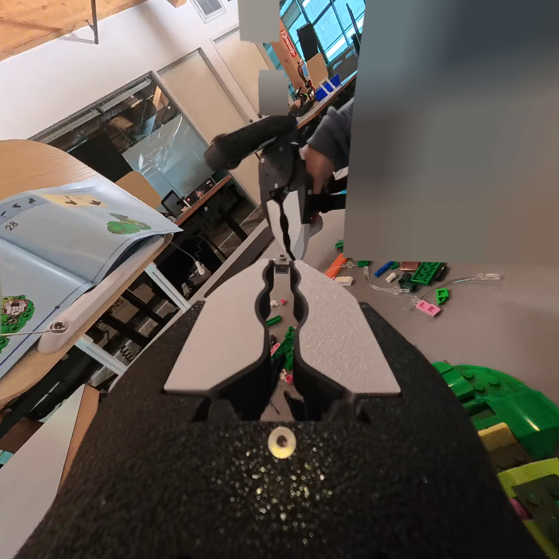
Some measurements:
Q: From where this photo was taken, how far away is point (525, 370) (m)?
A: 0.13
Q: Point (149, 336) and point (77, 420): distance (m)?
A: 1.67
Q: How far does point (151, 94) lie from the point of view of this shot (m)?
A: 3.43
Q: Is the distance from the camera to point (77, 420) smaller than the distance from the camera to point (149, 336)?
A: Yes.
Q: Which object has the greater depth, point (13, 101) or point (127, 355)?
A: point (13, 101)
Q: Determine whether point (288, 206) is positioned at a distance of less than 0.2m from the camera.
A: No.
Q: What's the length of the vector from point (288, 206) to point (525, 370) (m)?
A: 0.26
